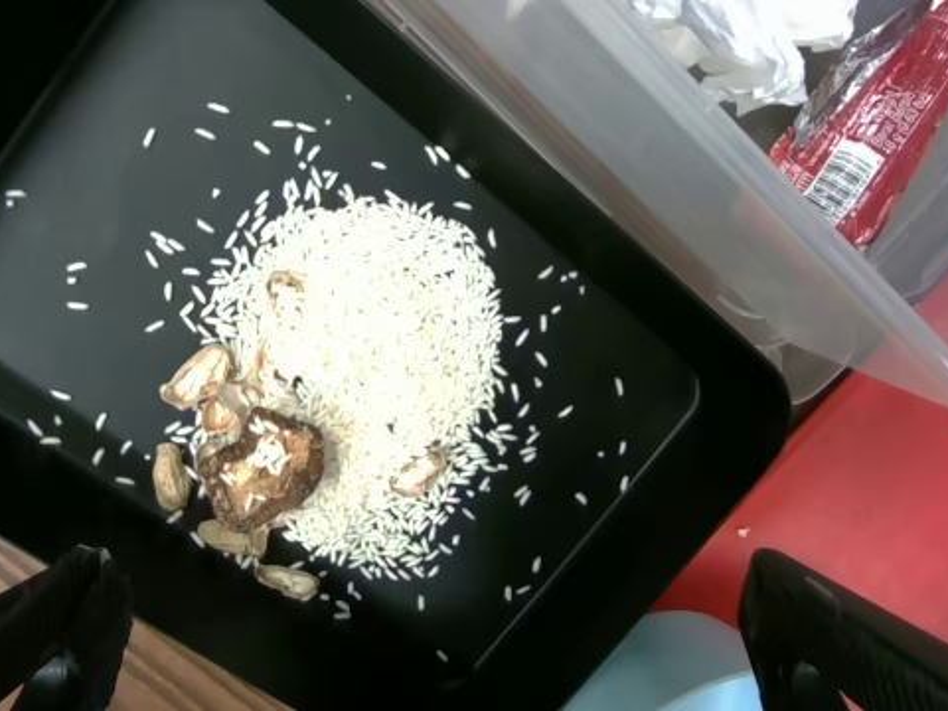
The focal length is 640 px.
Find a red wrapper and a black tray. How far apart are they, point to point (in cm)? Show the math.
Red wrapper: at (850, 166), depth ≈ 22.1 cm
Black tray: at (36, 89), depth ≈ 20.0 cm
Offset in the image plane ≈ 27.1 cm
Depth offset = 22.1 − 20.0 = 2.1 cm
Total distance = √(offset in the image plane² + depth offset²) = √(27.1² + 2.1²) = 27.2 cm
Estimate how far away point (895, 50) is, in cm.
21.5
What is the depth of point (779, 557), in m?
0.09
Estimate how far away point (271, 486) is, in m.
0.21
